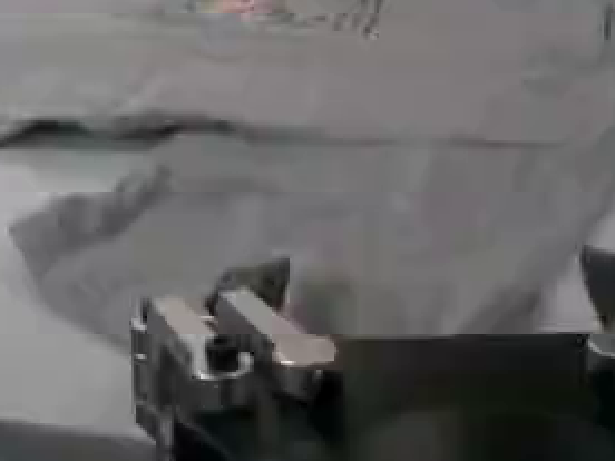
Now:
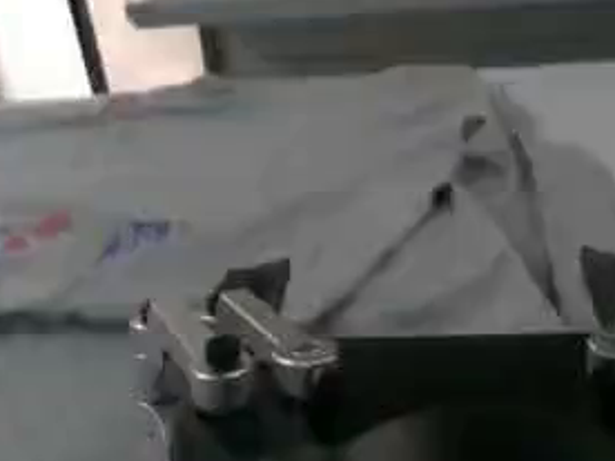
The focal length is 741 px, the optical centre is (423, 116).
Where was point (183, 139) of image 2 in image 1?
out of view
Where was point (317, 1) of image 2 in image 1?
out of view
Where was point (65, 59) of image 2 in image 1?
out of view
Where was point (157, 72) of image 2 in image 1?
out of view
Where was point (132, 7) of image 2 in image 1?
out of view
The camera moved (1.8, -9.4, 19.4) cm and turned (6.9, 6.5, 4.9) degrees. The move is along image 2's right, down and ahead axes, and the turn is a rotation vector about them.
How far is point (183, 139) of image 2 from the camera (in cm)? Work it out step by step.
Match in image 1: out of view, so can't triangulate
Estimated depth ≈ 44.4 cm
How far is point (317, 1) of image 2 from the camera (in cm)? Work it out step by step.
Match in image 1: out of view, so can't triangulate
Estimated depth ≈ 102.4 cm
